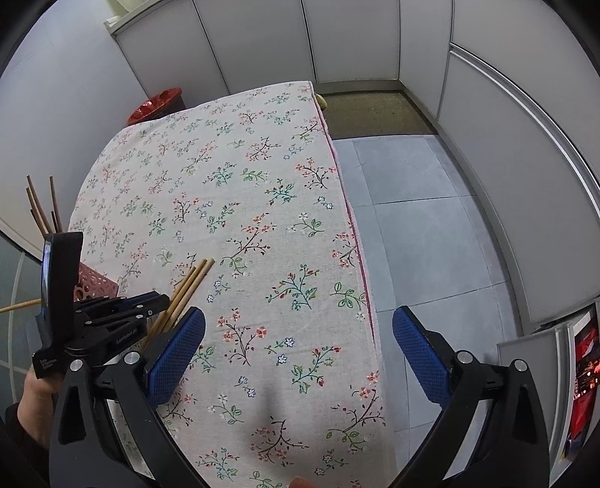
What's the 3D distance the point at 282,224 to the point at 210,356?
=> roughly 16.7 centimetres
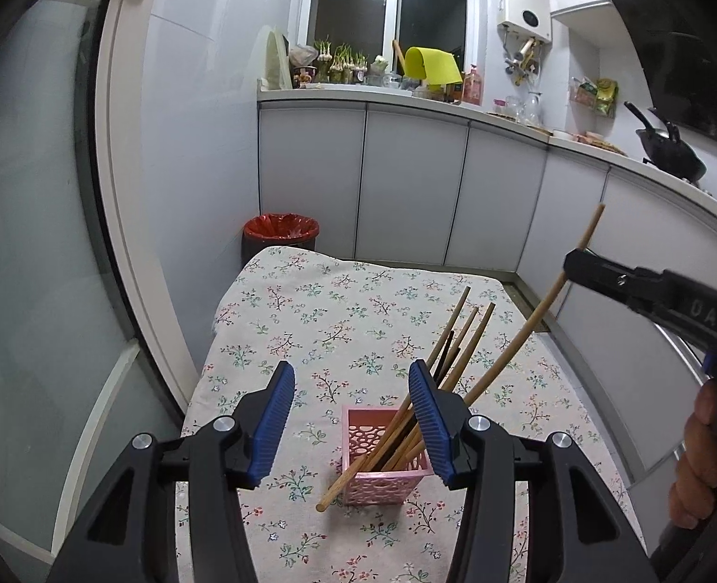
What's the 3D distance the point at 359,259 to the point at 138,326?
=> roughly 103.7 centimetres
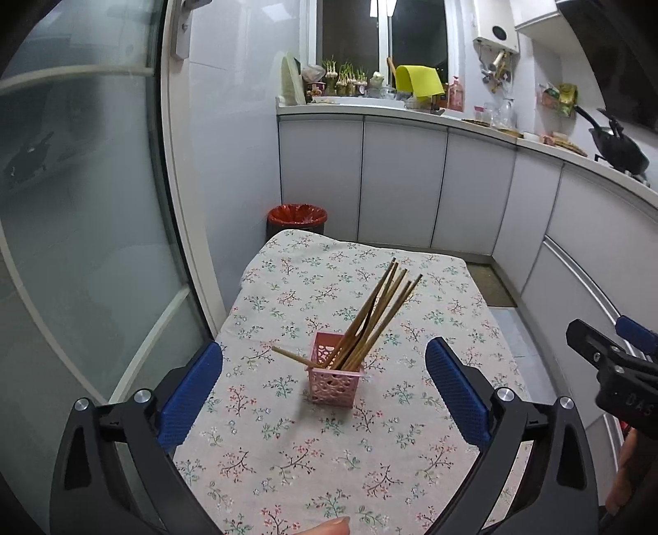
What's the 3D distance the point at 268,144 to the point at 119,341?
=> roughly 98.2 centimetres
